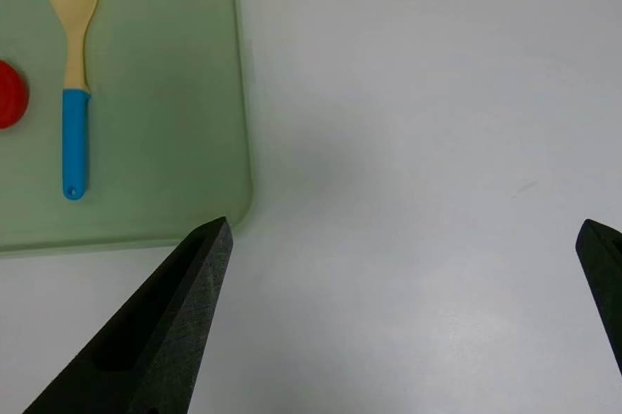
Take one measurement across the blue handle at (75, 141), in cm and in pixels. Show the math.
True span ≈ 7.7 cm
Endpoints: (75, 199), (76, 89)
Span in pixels = √((76 − 75)² + (199 − 89)²) = 110 px
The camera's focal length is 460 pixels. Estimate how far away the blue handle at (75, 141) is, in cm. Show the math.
Depth = focal length × true span ÷ span in pixels = 460 × 7.7 ÷ 110 = 32.2 cm
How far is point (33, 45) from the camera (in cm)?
32.4
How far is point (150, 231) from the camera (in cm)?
33.5
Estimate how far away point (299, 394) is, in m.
0.349
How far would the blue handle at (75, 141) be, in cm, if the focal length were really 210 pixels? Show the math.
Depth = focal length × true span ÷ span in pixels = 210 × 7.7 ÷ 110 = 14.7 cm
